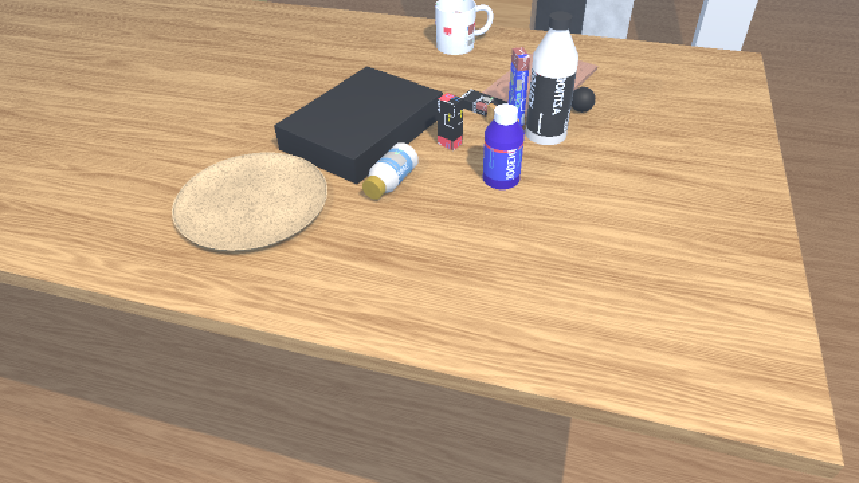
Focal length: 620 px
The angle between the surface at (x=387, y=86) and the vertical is 90°.
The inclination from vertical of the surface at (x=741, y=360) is 90°.
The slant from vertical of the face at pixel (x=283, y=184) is 90°.
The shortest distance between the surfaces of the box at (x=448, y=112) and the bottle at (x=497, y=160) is 2.7 inches.
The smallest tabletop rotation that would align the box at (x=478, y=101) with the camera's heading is 52°.
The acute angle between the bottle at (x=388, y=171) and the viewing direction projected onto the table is 30°.
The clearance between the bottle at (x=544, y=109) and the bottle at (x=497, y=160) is 3.0 inches.
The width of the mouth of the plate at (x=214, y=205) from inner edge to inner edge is 7.9 inches.
